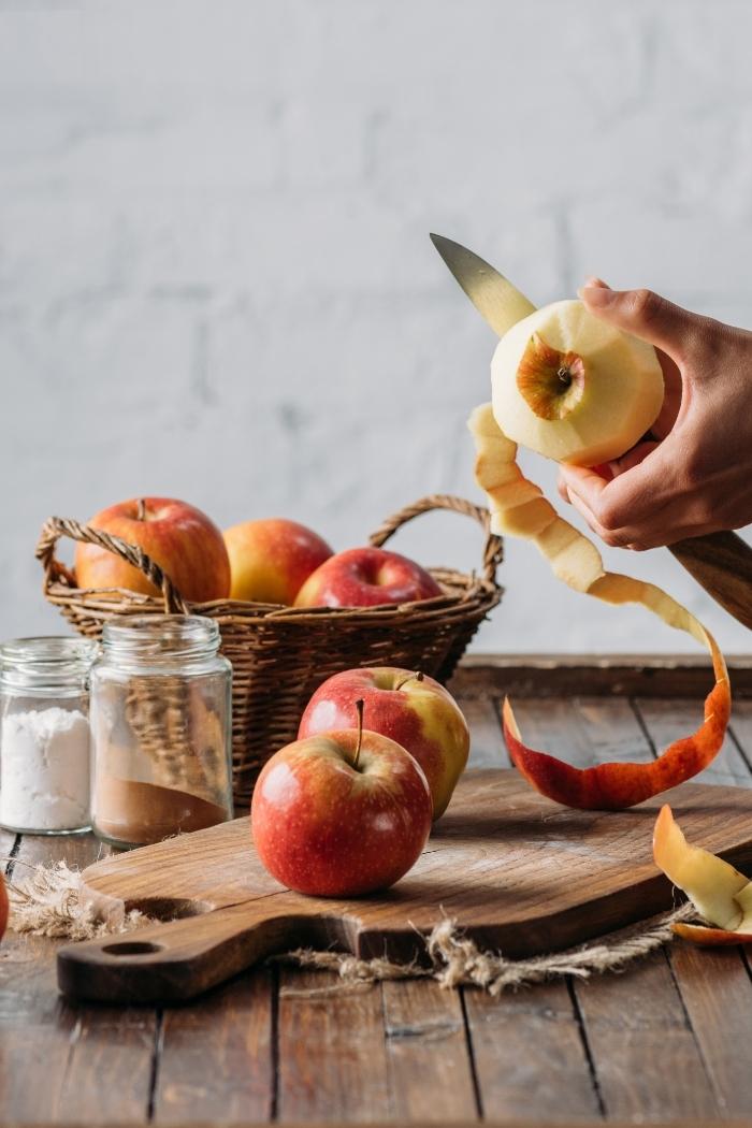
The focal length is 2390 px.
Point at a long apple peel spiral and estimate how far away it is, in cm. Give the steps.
Pixel: (607, 587)
Endpoints: (488, 404), (658, 793)
Size in the image = √((658 − 488)² + (793 − 404)²) = 425 px
Real size ≈ 19.9 cm
Distance = focal length × real size / size in the image = 2390 × 19.9 / 425 = 111.9 cm
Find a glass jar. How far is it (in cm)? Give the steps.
Pixel: (159, 729)
Endpoints: (155, 840), (165, 615)
Size in the image = √((165 − 155)² + (840 − 615)²) = 225 px
Real size ≈ 10.5 cm
Distance = focal length × real size / size in the image = 2390 × 10.5 / 225 = 111.5 cm
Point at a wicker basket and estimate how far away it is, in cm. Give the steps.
Pixel: (290, 631)
Endpoints: (46, 596), (473, 631)
Size in the image = √((473 − 46)² + (631 − 596)²) = 428 px
Real size ≈ 21.1 cm
Distance = focal length × real size / size in the image = 2390 × 21.1 / 428 = 117.8 cm
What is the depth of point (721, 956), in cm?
96.4
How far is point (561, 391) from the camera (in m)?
1.03
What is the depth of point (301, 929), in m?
0.96
